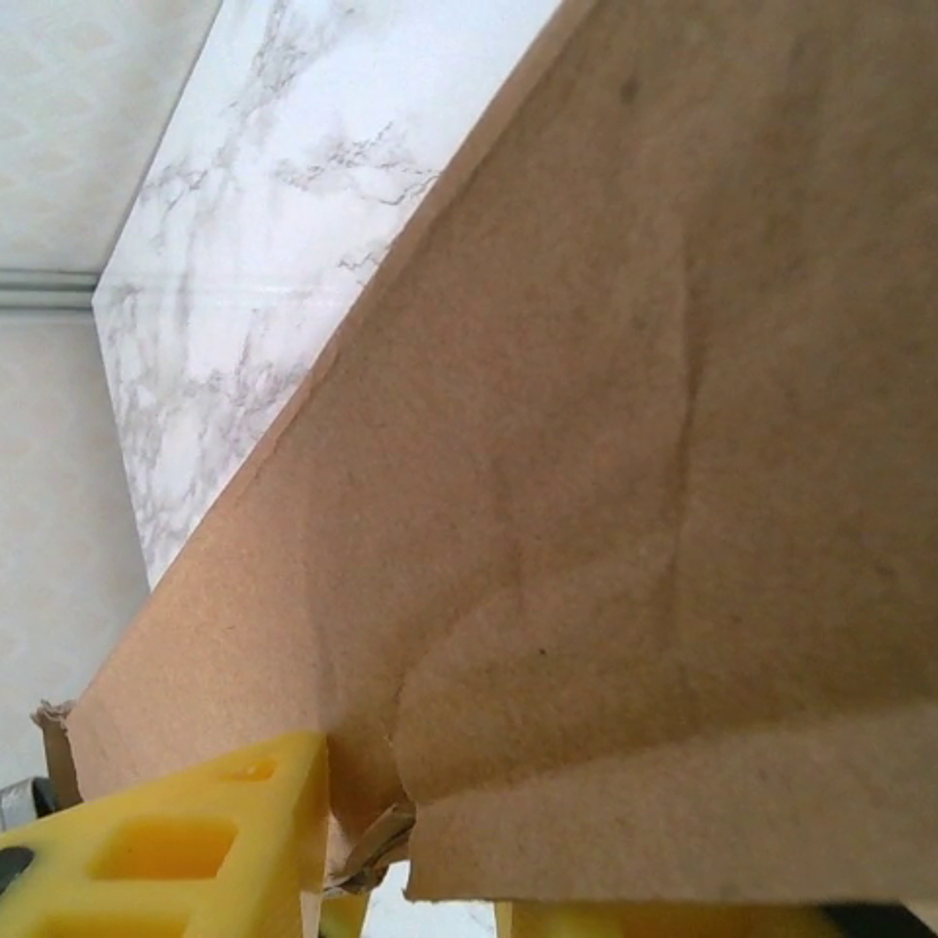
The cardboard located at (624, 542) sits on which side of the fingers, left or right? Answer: Pretty sure it's right.
